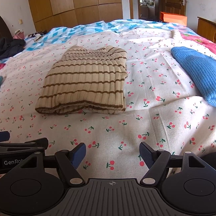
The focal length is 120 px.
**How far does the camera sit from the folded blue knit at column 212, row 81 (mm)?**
179 mm, roughly.

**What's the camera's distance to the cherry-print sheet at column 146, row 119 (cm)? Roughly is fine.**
Looks like 21 cm.

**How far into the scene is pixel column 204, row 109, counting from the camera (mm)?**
199 mm or so.

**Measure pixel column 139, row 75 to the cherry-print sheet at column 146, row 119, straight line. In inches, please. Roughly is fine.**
It's about 5 in.

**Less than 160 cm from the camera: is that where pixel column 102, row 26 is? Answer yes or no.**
Yes.

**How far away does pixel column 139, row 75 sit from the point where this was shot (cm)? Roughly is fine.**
I'd say 29 cm.

